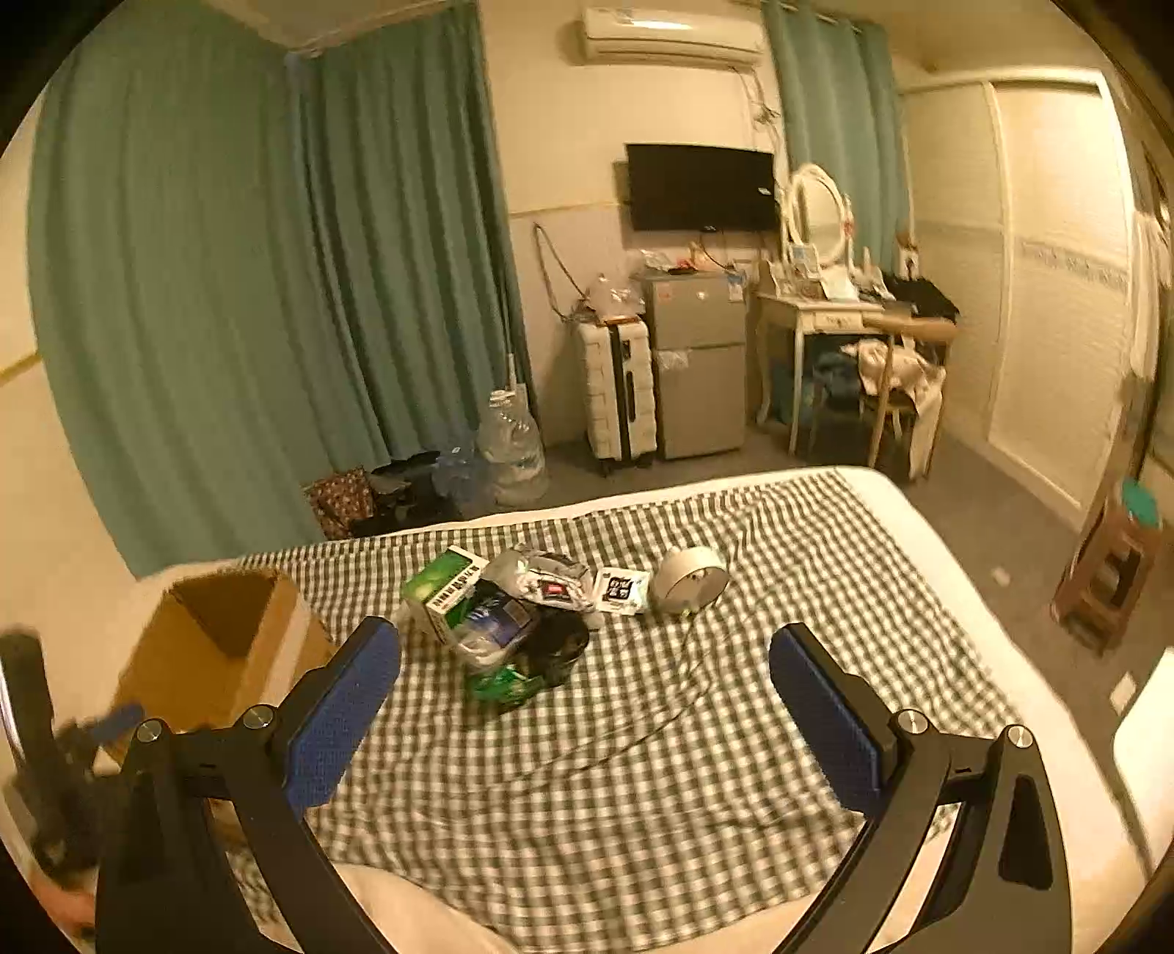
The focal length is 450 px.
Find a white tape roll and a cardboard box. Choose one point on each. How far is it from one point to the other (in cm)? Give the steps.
White tape roll: at (690, 577), depth: about 46.4 cm
Cardboard box: at (230, 641), depth: about 44.9 cm
Difference across the image: about 61.0 cm
Depth difference = 46.4 - 44.9 = 1.5 cm
Distance = sqrt(difference across the image^2 + depth difference^2) = sqrt(61.0^2 + 1.5^2) = 61.0 cm
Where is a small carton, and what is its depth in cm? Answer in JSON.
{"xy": [438, 594], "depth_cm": 45.7}
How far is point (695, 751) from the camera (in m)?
0.351
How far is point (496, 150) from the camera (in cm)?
154.5
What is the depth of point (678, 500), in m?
0.668
